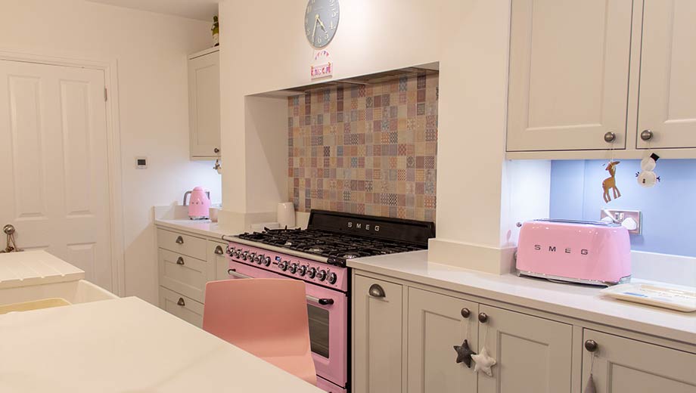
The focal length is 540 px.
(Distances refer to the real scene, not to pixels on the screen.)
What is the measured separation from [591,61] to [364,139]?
1.60 metres

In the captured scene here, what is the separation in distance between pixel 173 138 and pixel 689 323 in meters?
3.86

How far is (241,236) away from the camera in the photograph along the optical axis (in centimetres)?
329

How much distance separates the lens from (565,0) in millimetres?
1901

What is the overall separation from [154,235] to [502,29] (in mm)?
3292

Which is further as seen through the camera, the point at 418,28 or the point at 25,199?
the point at 25,199

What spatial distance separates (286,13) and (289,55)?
0.26 meters

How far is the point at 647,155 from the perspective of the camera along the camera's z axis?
5.66 ft

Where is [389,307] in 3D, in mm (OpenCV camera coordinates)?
(179, 476, 2283)

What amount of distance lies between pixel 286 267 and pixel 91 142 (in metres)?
2.16

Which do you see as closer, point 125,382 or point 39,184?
point 125,382

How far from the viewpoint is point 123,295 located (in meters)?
4.20

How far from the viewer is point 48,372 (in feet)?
3.98

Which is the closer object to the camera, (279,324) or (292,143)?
(279,324)

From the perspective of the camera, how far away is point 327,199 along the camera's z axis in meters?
3.55

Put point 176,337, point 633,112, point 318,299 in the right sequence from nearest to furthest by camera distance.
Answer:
point 176,337 < point 633,112 < point 318,299

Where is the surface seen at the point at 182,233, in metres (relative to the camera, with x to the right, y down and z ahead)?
(-1.21, 0.27, 3.93)

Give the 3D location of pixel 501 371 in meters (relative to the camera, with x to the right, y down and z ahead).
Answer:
(0.54, 0.61, 1.86)

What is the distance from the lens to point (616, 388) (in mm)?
1560

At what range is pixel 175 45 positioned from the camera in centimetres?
437

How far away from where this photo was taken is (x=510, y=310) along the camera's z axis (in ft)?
5.96

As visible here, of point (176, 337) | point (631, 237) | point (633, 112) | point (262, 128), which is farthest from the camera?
point (262, 128)

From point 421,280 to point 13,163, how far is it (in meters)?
3.12
